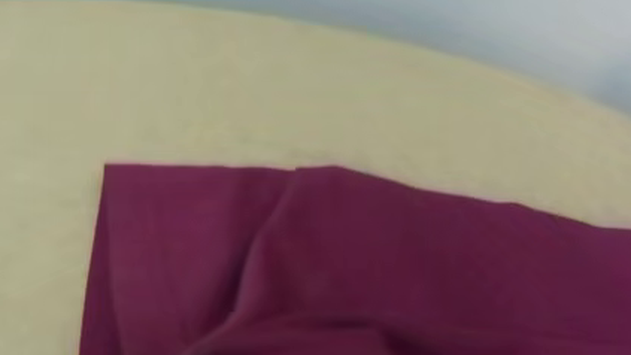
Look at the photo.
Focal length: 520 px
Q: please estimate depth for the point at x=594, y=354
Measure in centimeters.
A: 28.4 cm
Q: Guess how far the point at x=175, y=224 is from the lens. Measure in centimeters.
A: 24.6 cm
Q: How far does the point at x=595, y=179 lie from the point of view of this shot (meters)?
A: 0.412 m
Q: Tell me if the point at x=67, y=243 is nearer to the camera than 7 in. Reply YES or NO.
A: NO
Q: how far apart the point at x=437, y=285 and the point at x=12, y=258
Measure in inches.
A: 8.7 in
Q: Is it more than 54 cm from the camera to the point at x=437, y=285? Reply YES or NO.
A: NO
